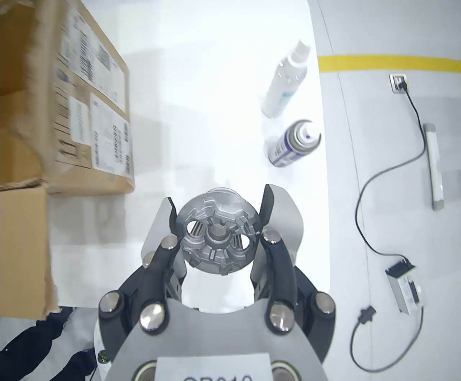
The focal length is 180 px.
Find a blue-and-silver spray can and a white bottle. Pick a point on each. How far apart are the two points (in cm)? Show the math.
Blue-and-silver spray can: at (294, 143), depth ≈ 21.6 cm
White bottle: at (286, 84), depth ≈ 21.9 cm
Difference across the image ≈ 8.0 cm
Depth difference = 21.9 - 21.6 = 0.3 cm
Total distance = √(difference across the image² + depth difference²) = √(8.0² + 0.3²) = 8.0 cm
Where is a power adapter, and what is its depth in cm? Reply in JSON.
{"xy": [404, 284], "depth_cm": 77.0}
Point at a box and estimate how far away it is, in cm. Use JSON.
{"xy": [90, 105], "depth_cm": 21.5}
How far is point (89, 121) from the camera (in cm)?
21.3
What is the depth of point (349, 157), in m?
0.848
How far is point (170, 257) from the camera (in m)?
0.083
